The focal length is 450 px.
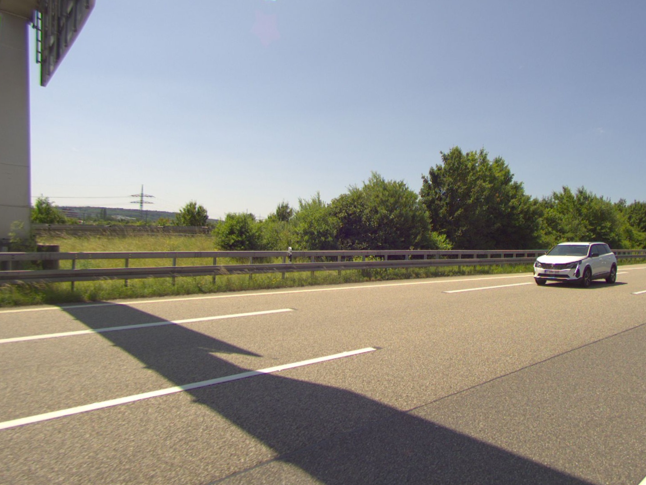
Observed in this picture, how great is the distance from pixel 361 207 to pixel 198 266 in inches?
374

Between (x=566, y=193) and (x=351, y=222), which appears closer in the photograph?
(x=351, y=222)

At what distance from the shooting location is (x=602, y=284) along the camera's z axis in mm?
16453

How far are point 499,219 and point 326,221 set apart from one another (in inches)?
592

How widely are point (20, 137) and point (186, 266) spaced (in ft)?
20.1

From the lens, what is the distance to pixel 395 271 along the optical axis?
19375 mm

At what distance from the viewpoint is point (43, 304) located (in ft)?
35.9

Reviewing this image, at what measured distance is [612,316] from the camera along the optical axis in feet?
30.5

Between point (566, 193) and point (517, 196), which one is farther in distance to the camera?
point (566, 193)

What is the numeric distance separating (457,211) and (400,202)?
558 cm

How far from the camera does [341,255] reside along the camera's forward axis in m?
17.6

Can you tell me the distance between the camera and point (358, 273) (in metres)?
18.1

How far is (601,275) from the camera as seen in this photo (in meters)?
16.5

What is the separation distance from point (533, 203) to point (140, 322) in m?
28.5

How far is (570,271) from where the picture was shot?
1578cm

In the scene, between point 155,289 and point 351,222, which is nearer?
point 155,289

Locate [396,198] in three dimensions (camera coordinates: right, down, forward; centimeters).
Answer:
(372, -217, 2261)

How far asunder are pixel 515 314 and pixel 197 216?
1603 inches

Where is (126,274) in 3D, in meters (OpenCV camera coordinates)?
(-5.40, 0.86, 12.50)

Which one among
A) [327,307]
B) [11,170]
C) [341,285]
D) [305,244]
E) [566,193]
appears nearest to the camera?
[327,307]

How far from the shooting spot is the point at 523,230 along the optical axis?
30.3m

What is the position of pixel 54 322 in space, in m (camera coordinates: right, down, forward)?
(-5.04, 1.44, 8.59)

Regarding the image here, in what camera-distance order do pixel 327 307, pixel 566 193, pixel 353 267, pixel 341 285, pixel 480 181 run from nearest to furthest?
1. pixel 327 307
2. pixel 341 285
3. pixel 353 267
4. pixel 480 181
5. pixel 566 193
